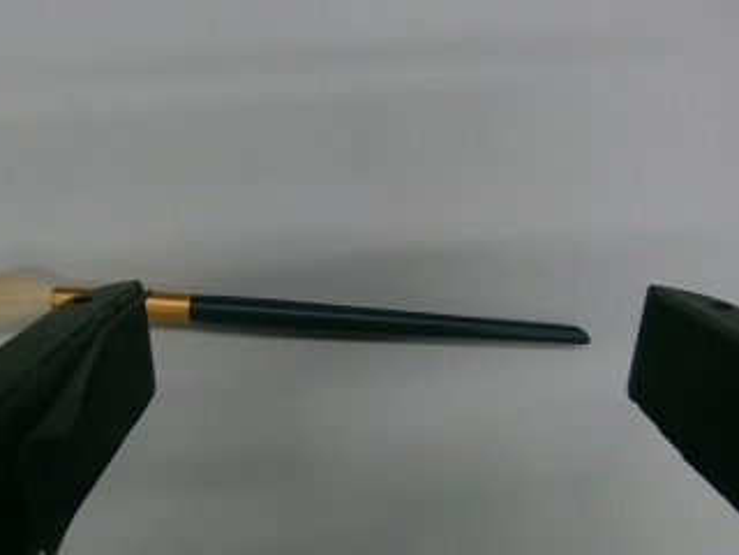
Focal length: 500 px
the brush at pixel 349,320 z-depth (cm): 13.7
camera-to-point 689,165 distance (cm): 16.1
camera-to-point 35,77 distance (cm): 13.9
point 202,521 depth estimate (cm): 12.8
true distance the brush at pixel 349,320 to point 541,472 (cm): 6.8
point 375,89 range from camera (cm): 15.2
